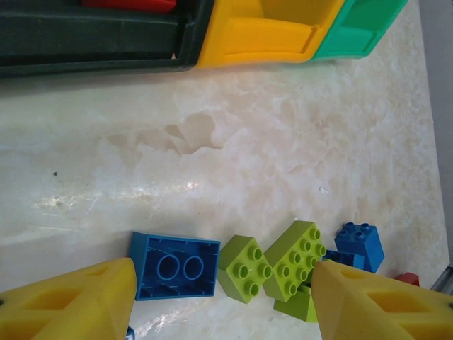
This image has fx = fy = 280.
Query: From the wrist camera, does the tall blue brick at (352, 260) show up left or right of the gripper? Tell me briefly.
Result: Hmm, right.
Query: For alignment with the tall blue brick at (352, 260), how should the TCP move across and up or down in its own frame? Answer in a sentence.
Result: Move the gripper 0.119 m to the right and 0.112 m down.
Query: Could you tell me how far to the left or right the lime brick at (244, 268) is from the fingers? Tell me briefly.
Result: 0.013 m to the right, approximately.
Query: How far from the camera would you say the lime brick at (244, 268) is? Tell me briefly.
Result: About 0.180 m.
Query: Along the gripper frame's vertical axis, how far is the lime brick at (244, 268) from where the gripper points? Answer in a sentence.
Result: For the arm to point straight at the lime brick at (244, 268), its up/down shift in the end effector's frame is 0.063 m down.
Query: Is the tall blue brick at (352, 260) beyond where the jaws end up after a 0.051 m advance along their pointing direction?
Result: yes
